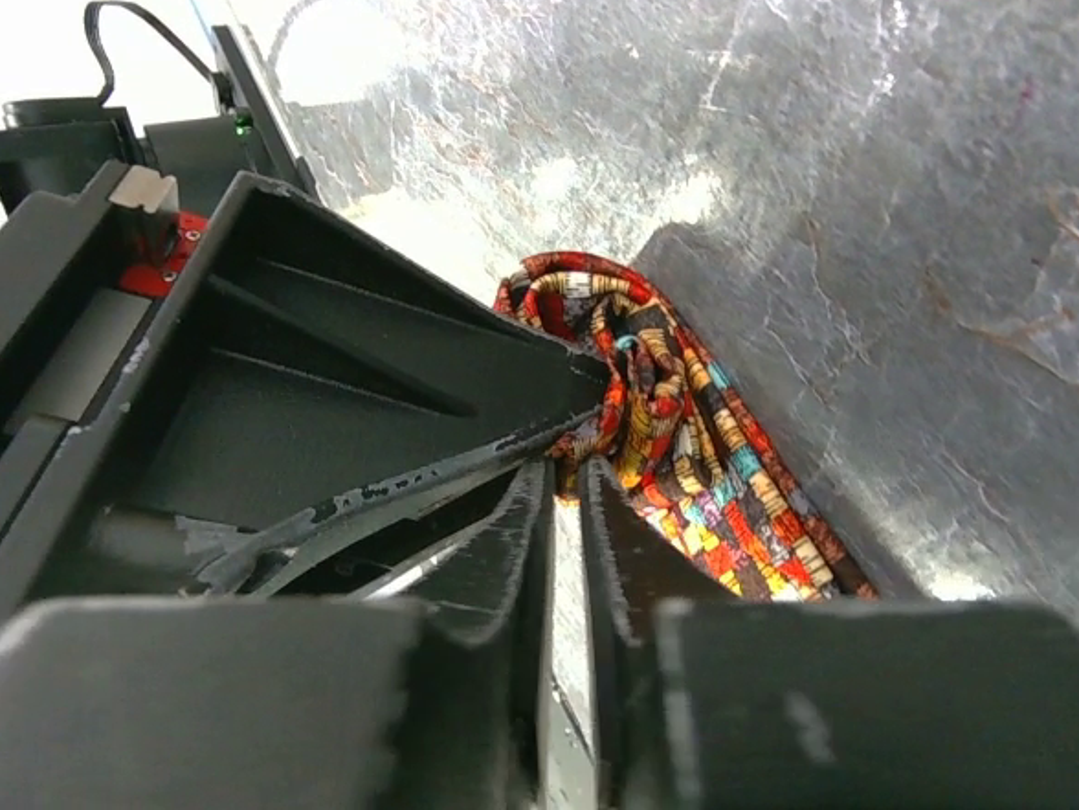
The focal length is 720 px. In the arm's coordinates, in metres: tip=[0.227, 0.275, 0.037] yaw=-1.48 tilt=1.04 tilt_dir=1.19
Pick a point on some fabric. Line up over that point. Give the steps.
Fabric: at (705, 478)
Spot straight below the gripper: (676, 430)
Gap right in the image ≈ 0.018 m
Gap up in the image ≈ -0.001 m
Image right, in the arm's axes = (cos(yaw), sin(yaw)) = (cos(-1.48), sin(-1.48)) = (0.091, -0.996)
Image up, in the arm's axes = (-sin(yaw), cos(yaw)) = (0.996, 0.091)
Move = gap right · image right + gap up · image up = 0.018 · (0.091, -0.996) + (-0.001) · (0.996, 0.091) = (0.001, -0.018) m
New position = tip + move = (0.227, 0.275) + (0.001, -0.018) = (0.228, 0.257) m
Distance to move = √(0.001² + (-0.018)²) = 0.018 m
Already lined up (within 0.02 m)? 0.018 < 0.02, so yes
